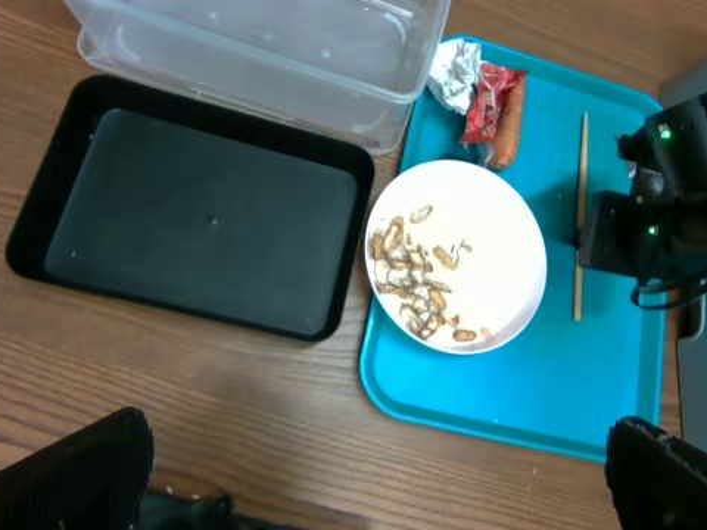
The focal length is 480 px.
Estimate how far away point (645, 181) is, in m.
0.407
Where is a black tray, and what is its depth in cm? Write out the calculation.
Pixel: (195, 206)
Endpoints: (40, 170), (355, 245)
Apparent size = √((355 − 40)² + (245 − 170)²) = 324 px
True size ≈ 27.5 cm
Depth = focal length × true size / apparent size = 480 × 27.5 / 324 = 40.7 cm
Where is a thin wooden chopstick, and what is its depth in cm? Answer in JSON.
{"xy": [581, 186], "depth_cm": 52.3}
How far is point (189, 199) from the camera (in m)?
0.442
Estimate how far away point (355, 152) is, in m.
0.453
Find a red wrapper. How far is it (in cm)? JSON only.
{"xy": [500, 78], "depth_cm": 50.2}
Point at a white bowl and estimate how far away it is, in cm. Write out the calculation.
Pixel: (483, 215)
Endpoints: (386, 187), (525, 326)
Apparent size = √((525 − 386)² + (326 − 187)²) = 197 px
True size ≈ 18.5 cm
Depth = focal length × true size / apparent size = 480 × 18.5 / 197 = 45.1 cm
